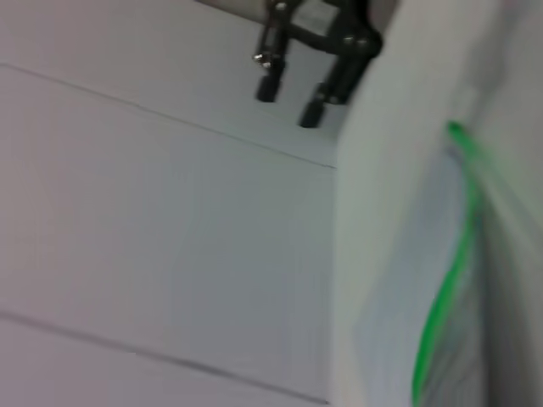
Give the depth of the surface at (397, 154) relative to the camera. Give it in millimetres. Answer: approximately 556 millimetres
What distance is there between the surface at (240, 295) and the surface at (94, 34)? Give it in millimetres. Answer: approximately 531 millimetres
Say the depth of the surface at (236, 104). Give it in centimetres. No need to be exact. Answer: approximately 85 centimetres
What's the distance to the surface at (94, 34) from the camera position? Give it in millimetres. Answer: approximately 882 millimetres
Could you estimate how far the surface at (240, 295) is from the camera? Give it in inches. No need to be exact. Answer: approximately 26 inches
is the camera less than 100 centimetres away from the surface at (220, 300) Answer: yes
